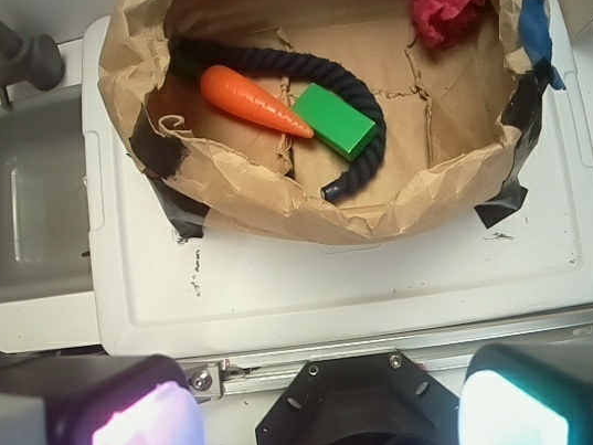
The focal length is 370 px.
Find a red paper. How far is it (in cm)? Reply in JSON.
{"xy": [445, 7], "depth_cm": 24.1}
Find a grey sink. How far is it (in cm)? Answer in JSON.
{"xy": [25, 200], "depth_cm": 29.5}
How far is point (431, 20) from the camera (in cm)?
24.9
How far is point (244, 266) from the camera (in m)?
0.276
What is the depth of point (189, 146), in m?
0.165
